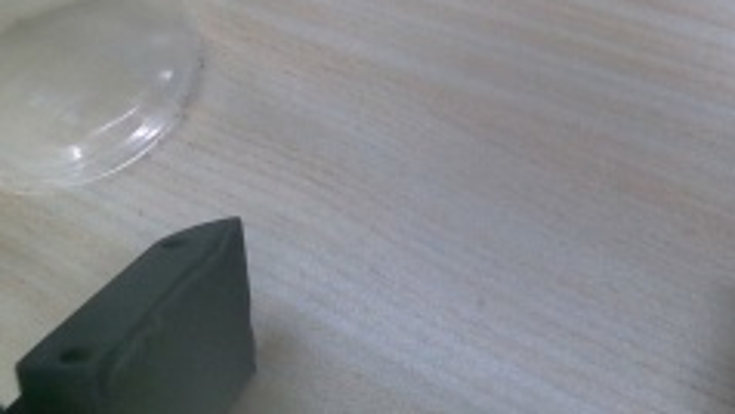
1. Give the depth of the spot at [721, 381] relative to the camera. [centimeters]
10.2cm
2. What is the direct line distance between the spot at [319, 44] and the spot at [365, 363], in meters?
0.070m
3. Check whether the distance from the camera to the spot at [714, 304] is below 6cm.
no
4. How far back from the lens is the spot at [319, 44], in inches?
5.8in
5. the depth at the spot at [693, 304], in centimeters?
10.9cm
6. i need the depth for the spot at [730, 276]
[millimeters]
110mm
